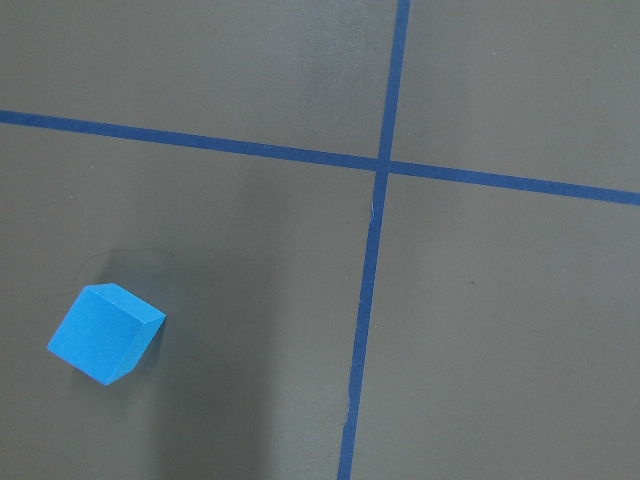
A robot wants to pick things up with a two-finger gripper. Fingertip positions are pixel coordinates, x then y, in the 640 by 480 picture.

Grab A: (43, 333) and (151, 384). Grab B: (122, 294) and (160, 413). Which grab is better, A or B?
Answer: A

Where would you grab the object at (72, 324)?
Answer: [[97, 268], [130, 388]]

